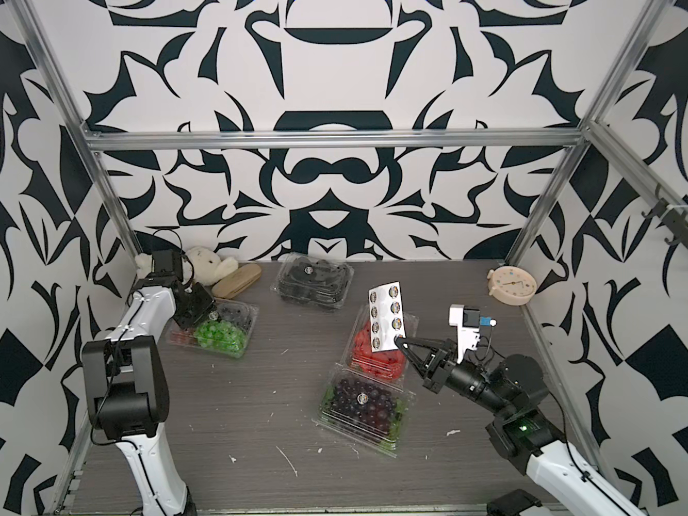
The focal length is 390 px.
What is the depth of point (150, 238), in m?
1.189
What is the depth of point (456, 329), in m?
0.627
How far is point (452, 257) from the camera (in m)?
1.266
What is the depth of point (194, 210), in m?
1.130
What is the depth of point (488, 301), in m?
1.146
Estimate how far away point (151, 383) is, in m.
0.528
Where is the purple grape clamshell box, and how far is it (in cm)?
(374, 413), 84.2 cm
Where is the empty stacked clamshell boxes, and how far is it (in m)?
(304, 275), 1.090 m
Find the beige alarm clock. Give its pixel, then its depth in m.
(508, 285), 1.140 m
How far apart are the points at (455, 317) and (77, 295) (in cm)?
86.2
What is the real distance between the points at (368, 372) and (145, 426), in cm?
51.7
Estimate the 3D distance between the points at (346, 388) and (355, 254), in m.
0.513
